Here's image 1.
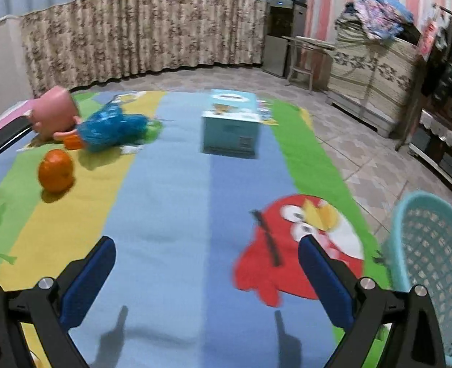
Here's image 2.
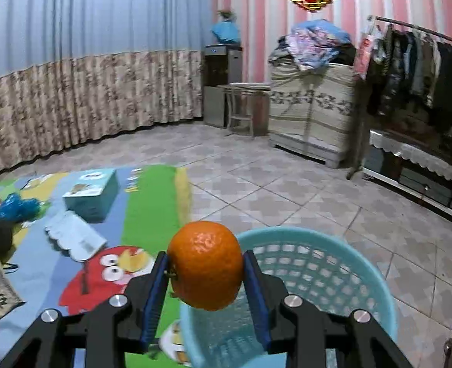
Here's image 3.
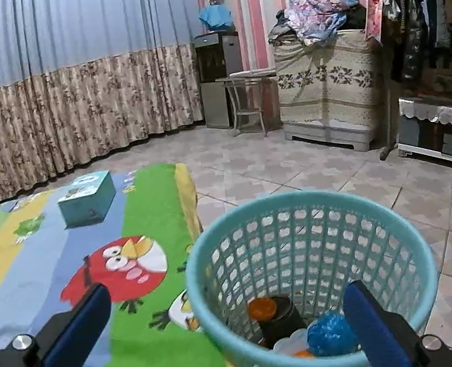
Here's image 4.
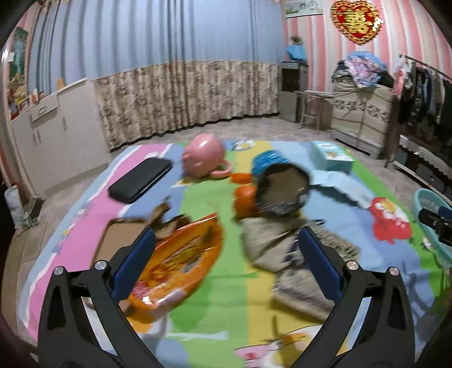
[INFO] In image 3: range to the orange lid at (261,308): 37.2 cm.
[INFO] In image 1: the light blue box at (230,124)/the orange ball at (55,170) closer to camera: The orange ball.
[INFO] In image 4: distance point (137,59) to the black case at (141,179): 208.5 cm.
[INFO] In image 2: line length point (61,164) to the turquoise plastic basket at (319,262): 219.7 cm.
